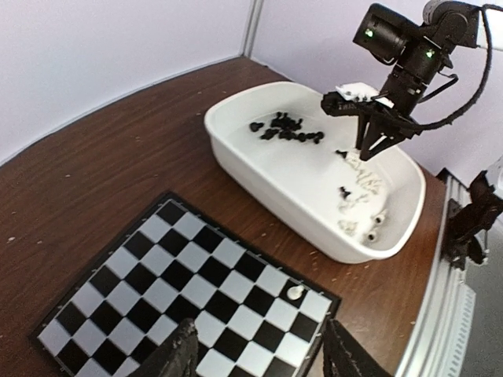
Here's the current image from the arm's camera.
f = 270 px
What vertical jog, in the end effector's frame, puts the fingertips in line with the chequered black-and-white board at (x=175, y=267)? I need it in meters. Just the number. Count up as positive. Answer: -0.11
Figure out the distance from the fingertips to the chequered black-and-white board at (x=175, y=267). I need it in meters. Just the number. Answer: 0.23
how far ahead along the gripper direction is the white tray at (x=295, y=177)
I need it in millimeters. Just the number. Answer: 364
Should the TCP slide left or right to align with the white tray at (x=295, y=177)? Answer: right
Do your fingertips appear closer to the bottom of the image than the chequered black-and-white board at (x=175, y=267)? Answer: yes
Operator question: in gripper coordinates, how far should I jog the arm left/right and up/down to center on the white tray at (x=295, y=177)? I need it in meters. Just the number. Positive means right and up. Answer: (0.06, -0.07)
